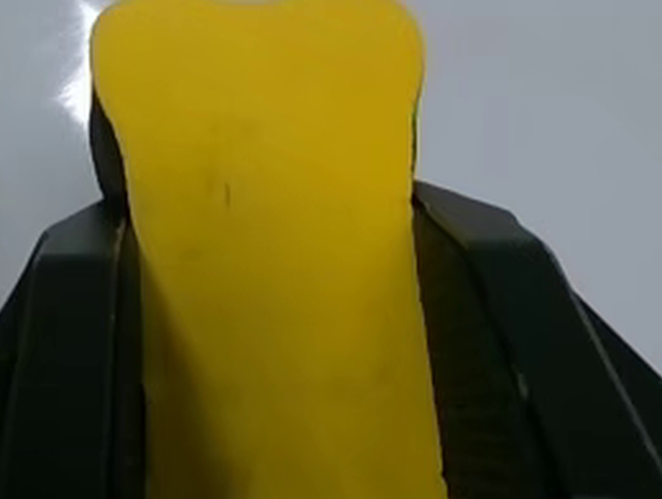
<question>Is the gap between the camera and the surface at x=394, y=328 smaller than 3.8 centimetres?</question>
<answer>Nope.</answer>
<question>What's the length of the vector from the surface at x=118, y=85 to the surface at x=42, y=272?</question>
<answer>2.6 centimetres.</answer>
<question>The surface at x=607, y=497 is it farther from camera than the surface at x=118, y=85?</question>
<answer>Nope.</answer>
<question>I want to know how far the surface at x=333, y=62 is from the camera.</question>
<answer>10.6 centimetres.</answer>
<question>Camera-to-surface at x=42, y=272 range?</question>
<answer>8.2 centimetres.</answer>
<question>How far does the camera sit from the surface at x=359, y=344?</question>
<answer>9.2 centimetres.</answer>
